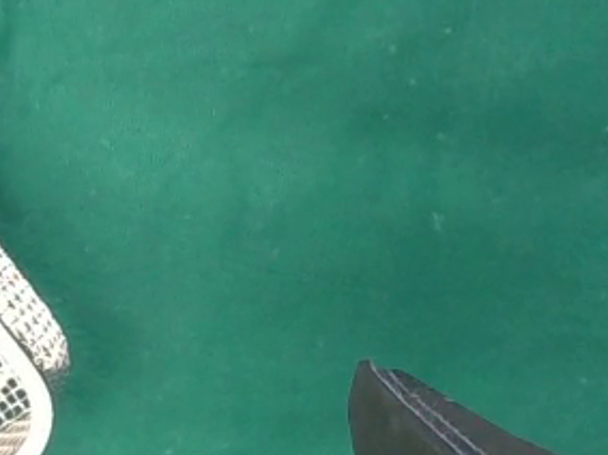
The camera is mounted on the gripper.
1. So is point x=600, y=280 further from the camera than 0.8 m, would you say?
no
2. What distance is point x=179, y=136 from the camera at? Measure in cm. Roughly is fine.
31 cm
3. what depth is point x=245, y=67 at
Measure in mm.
307 mm
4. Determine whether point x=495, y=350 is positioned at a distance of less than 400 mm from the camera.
yes
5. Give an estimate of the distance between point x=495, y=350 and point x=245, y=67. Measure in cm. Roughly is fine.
14 cm
